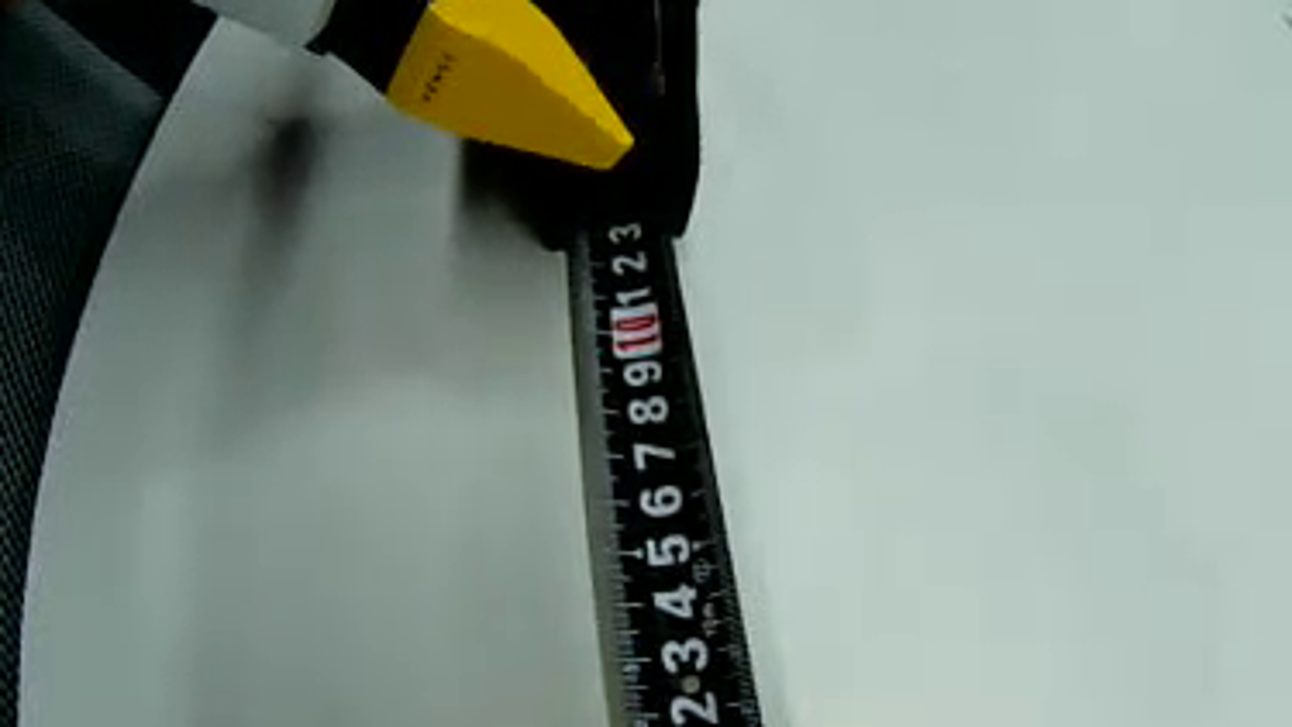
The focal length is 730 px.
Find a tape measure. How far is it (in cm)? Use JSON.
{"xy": [663, 570], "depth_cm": 12.1}
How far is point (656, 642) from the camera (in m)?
0.114
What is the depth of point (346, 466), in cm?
14.7
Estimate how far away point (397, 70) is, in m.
0.128
